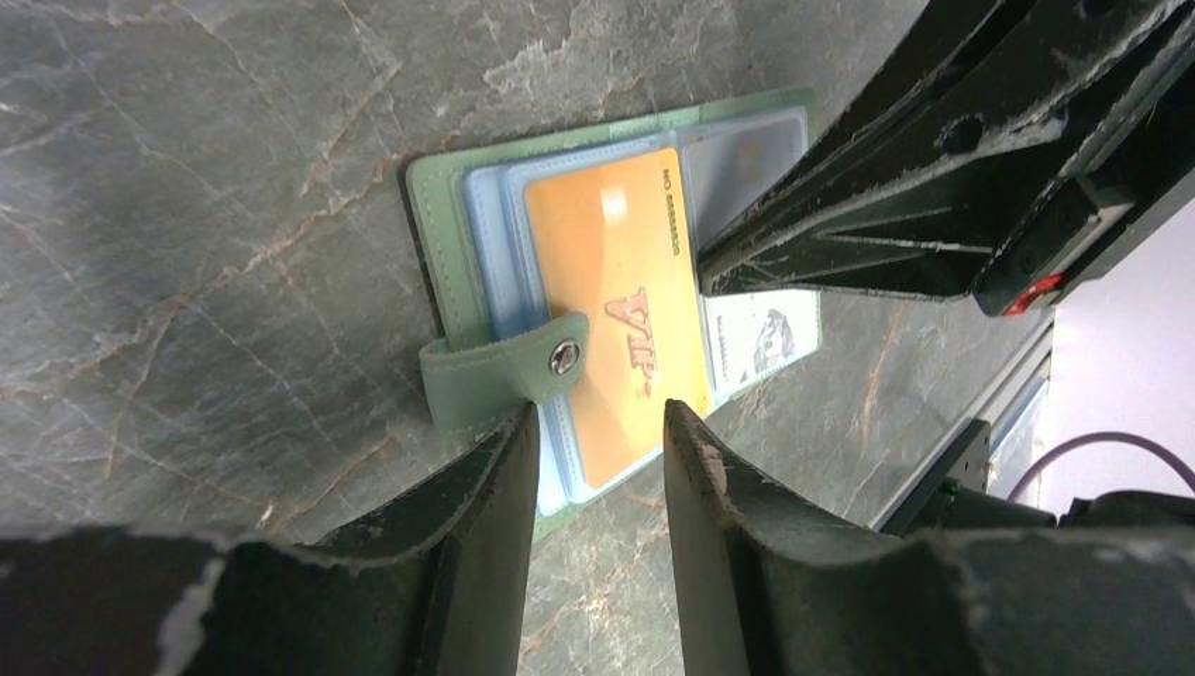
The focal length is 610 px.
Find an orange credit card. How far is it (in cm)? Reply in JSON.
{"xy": [608, 210], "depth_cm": 16.1}
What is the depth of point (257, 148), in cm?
11.4
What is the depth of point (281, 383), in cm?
12.3
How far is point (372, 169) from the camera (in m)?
0.129
